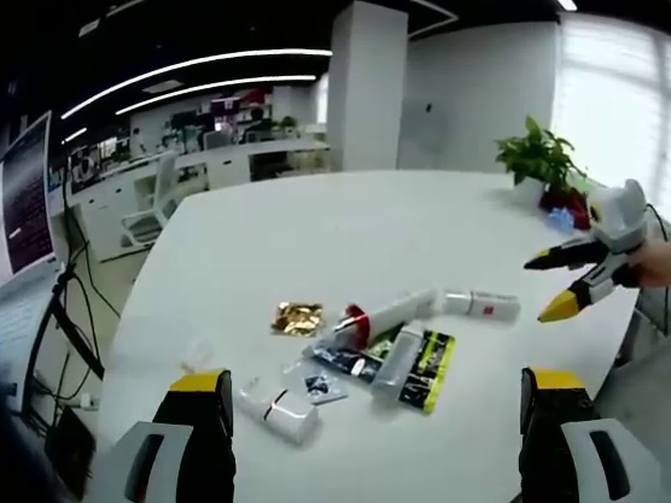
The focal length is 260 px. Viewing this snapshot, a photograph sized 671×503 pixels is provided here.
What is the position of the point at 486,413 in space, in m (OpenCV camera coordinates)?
(0.154, 0.171, 0.194)

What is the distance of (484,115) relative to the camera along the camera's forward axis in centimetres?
214.2

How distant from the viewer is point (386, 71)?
229.3cm

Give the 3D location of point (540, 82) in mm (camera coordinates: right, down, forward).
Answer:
(1828, -1660, 1414)

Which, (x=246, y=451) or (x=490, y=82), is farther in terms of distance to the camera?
(x=490, y=82)

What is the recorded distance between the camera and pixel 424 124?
2.996 metres

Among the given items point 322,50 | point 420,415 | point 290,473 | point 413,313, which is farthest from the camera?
point 322,50

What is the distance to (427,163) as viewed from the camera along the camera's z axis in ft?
10.305

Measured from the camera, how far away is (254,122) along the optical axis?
3.462 meters

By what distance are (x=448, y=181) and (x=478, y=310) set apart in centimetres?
94.5

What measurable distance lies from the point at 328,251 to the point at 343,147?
8.070 feet

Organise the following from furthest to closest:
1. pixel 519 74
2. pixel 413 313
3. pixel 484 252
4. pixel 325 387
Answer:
pixel 519 74 > pixel 484 252 > pixel 413 313 > pixel 325 387

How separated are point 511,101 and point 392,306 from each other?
2739 millimetres

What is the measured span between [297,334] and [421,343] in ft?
0.519

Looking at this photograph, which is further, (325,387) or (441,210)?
(441,210)

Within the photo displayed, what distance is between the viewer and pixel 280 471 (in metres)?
0.162

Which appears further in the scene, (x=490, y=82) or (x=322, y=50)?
(x=322, y=50)

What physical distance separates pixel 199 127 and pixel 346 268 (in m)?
5.316

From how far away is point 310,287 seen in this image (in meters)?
0.402

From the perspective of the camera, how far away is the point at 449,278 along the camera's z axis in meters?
0.416

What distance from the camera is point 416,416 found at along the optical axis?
8.16 inches

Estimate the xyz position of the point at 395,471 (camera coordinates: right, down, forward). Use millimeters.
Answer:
(45, 193, 159)

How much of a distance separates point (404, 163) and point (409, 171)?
101.08 inches
